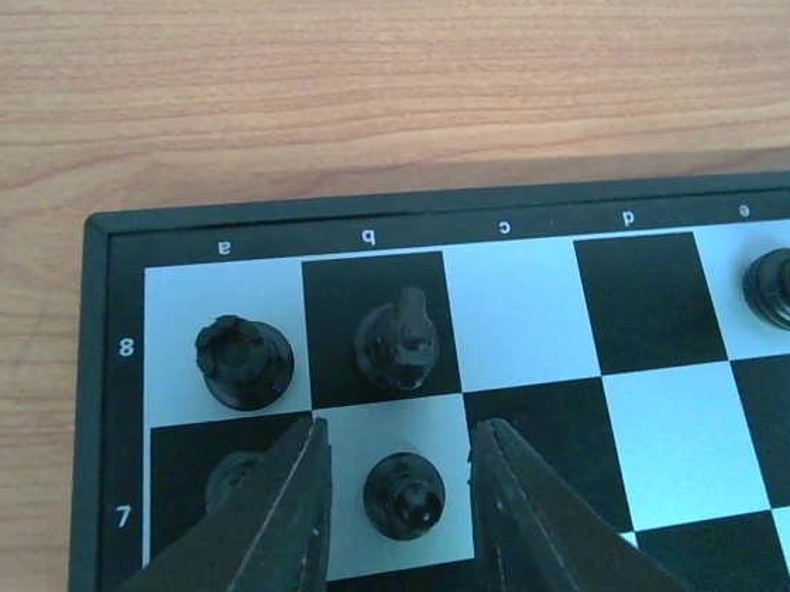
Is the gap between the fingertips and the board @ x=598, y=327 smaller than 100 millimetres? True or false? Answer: True
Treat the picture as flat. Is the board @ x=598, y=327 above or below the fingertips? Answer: Above
